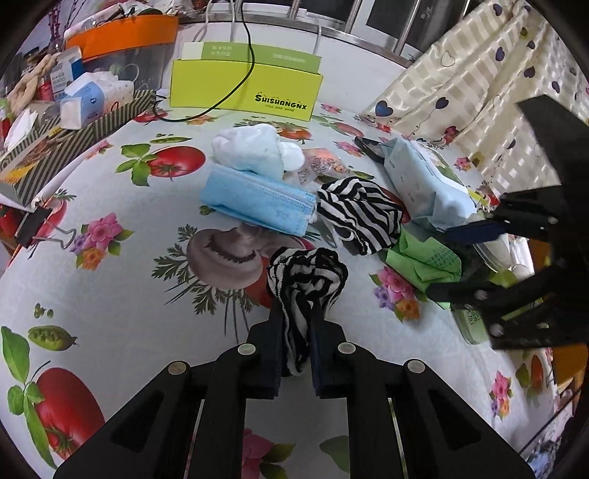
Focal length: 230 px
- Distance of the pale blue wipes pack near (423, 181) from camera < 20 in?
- Yes.
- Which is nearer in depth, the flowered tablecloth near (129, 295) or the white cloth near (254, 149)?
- The flowered tablecloth.
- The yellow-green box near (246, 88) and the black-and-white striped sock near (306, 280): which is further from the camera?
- The yellow-green box.
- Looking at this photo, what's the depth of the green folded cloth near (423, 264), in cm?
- Roughly 17.8 cm.
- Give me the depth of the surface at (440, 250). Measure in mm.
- Roughly 176 mm.
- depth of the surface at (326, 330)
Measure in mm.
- Roughly 92 mm.
